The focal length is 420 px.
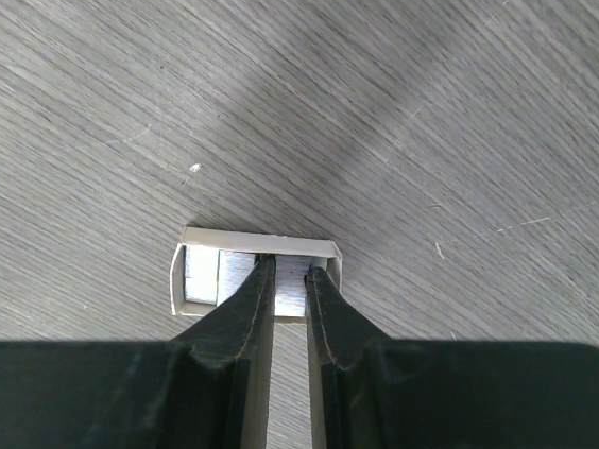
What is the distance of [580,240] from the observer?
0.533ft

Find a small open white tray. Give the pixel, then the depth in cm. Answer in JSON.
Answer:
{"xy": [201, 271], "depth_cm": 15.3}

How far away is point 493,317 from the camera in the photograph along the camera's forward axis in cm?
17.6

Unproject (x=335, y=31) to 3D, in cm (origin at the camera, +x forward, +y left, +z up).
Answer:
(12.6, -1.1, 5.9)

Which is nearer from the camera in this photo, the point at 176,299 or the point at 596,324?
the point at 176,299

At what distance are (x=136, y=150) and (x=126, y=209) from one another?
0.87 inches

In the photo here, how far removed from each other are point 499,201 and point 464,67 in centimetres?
5.1

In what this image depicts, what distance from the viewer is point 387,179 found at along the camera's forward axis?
0.147 metres

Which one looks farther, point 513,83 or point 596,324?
point 596,324

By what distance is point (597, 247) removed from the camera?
16.4 cm

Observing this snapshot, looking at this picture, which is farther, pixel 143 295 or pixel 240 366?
pixel 143 295

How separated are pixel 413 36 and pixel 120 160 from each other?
102 millimetres

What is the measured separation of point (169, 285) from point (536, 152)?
0.468ft

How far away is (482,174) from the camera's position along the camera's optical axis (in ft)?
0.486

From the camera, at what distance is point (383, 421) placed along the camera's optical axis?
0.110 ft

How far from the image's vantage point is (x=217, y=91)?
0.131 metres

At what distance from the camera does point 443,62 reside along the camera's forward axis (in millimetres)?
131

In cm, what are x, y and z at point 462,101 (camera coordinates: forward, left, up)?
(13.7, -5.4, 4.1)
